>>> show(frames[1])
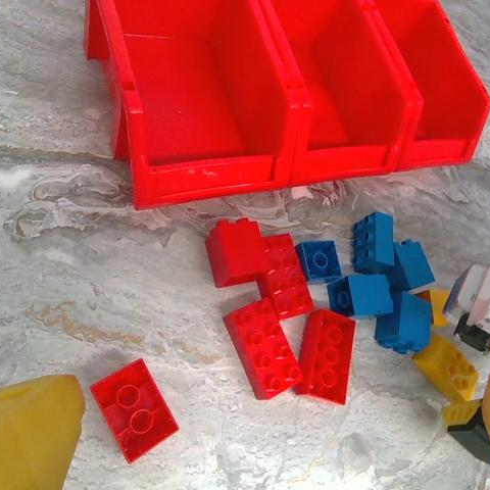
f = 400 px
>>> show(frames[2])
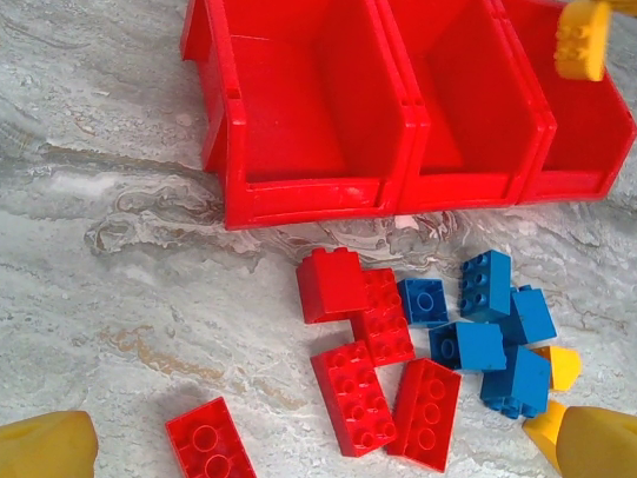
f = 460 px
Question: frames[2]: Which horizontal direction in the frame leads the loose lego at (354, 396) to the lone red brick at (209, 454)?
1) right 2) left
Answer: 2

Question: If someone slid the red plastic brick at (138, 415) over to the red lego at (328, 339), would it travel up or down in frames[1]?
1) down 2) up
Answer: 2

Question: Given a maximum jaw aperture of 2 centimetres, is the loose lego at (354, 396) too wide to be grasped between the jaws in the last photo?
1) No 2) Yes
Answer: 2

